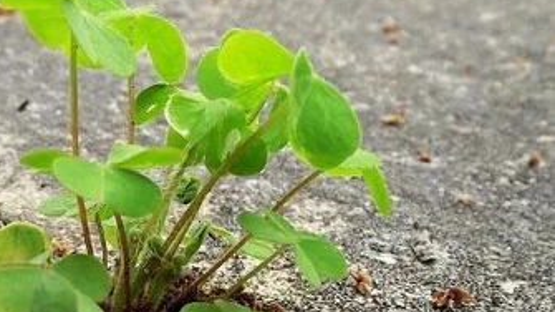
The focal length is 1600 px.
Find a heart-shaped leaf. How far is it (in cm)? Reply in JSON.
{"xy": [108, 186], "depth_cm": 23.7}
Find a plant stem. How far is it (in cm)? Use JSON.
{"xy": [75, 138], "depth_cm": 26.1}
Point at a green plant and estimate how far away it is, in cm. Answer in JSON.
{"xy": [179, 168], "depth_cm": 25.7}
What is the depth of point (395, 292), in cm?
29.1
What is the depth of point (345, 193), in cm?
33.1
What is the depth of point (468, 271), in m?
0.300
